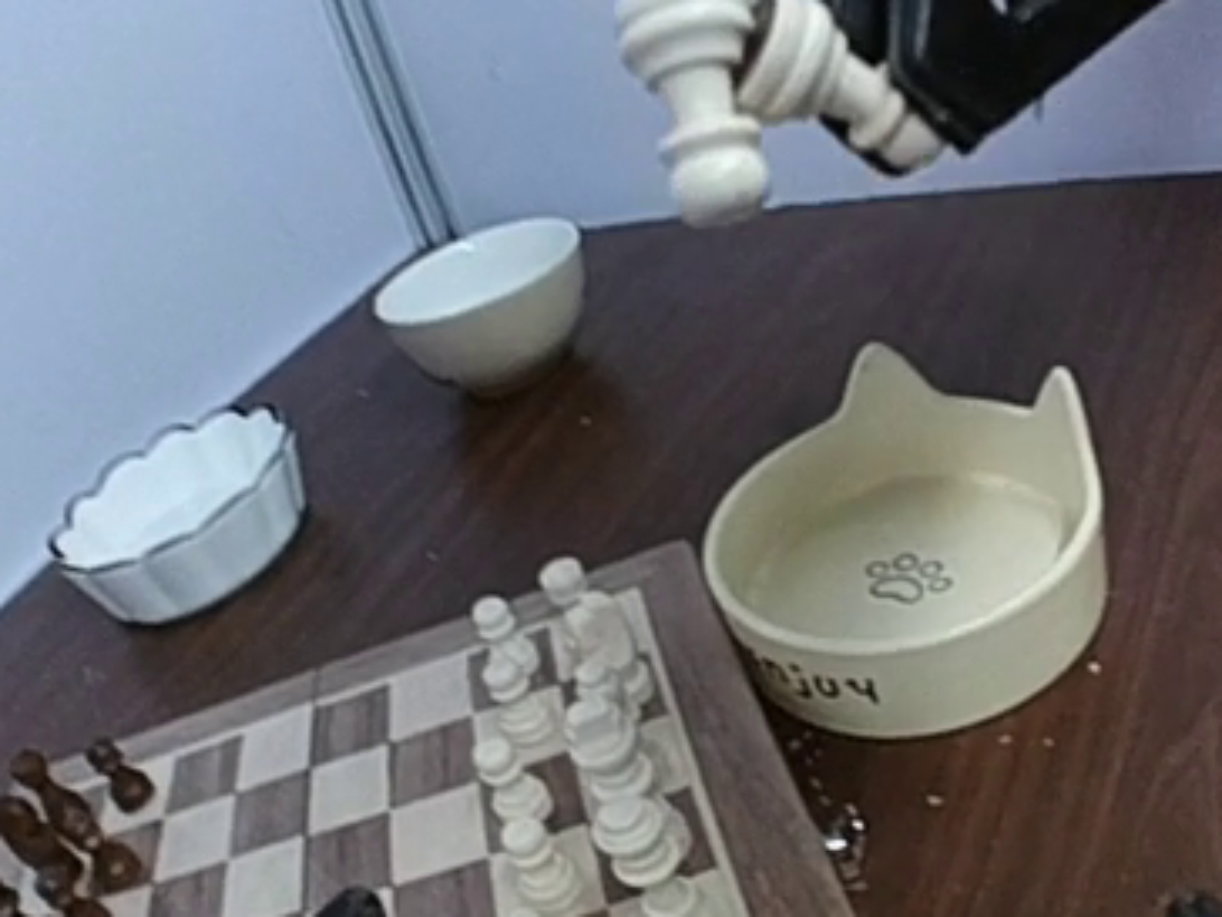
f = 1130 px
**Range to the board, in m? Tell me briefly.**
Around 0.324 m.

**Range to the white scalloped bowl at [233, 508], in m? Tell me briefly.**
Around 0.471 m.

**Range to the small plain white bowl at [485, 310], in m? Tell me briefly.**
Around 0.540 m.

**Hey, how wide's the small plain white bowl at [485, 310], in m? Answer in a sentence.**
It's about 0.100 m across.

